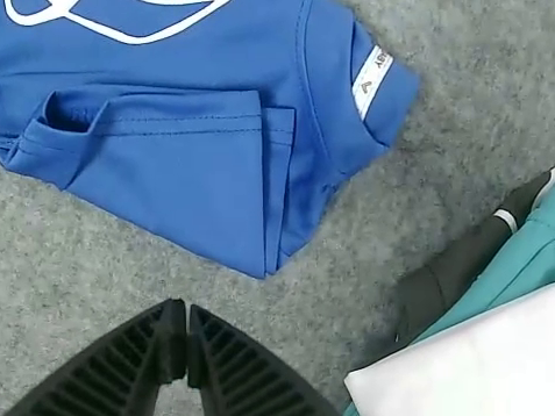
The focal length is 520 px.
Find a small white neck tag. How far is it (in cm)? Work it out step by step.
Location: (370, 78)
Opposite edges: (356, 106), (382, 53)
Size in the image = sqrt((382 - 356)**2 + (106 - 53)**2) = 59 px
Real size ~ 2.7 cm
Depth = focal length * real size / size in the image = 520 * 2.7 / 59 = 23.8 cm
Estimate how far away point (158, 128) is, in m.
0.239
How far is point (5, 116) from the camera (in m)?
0.237
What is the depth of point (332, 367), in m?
0.284
